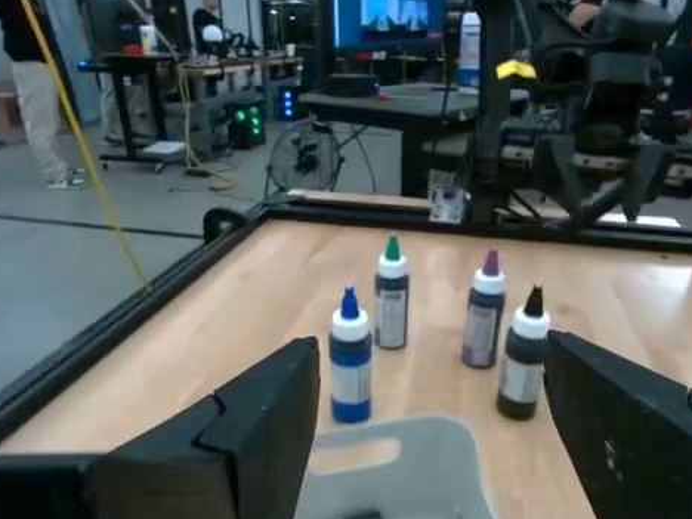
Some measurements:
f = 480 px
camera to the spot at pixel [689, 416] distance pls 0.06 m.
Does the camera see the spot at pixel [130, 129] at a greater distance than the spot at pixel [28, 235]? Yep.
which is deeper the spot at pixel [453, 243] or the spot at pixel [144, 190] The spot at pixel [144, 190].
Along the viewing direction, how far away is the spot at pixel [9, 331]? 2.03 m.
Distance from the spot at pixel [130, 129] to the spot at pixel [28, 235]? 1.33 m.
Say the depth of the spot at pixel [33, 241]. 2.88 m.
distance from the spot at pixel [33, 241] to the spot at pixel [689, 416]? 3.37 m.
